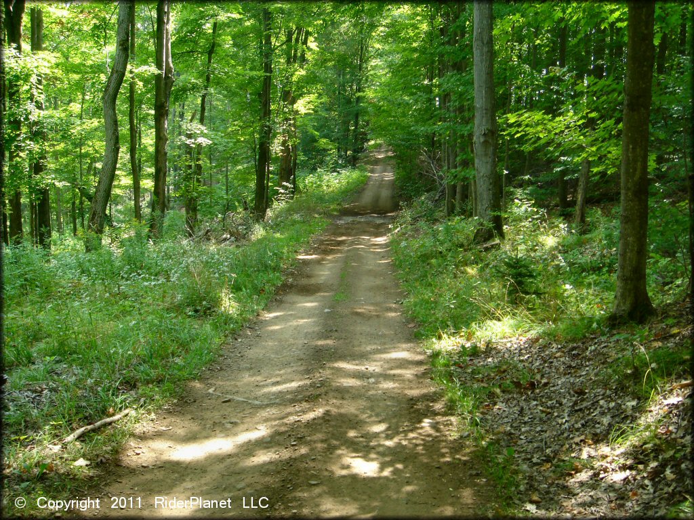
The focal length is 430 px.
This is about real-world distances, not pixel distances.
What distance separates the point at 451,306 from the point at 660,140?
5.12m

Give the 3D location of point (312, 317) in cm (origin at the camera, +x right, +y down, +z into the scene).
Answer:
(-74, 126, 937)

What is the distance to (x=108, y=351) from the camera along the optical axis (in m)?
6.14

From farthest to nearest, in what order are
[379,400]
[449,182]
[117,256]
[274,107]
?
[274,107]
[449,182]
[117,256]
[379,400]

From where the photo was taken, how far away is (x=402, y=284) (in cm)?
1165

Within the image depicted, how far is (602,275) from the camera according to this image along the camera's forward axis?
7.94 meters

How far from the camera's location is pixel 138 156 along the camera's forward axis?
25.8 metres

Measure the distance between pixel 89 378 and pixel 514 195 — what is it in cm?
1417

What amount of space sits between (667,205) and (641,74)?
63.9 inches

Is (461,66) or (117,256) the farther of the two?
(461,66)

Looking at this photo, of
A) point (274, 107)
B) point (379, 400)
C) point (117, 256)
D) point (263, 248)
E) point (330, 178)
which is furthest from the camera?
point (330, 178)

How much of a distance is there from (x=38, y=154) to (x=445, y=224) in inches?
605

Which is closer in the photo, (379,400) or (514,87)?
(379,400)

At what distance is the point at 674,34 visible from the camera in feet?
42.9

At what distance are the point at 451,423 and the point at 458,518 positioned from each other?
1579mm

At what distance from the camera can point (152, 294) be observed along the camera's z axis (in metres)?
9.09

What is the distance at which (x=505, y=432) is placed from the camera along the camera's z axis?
191 inches

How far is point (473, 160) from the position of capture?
1443cm

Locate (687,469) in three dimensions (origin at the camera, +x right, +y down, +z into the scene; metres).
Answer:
(2.62, 1.61, 3.31)

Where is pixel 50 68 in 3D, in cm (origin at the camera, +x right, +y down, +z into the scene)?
(-1150, -745, 1673)

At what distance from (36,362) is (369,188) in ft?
94.4

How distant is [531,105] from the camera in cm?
1694

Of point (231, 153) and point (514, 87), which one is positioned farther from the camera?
point (231, 153)
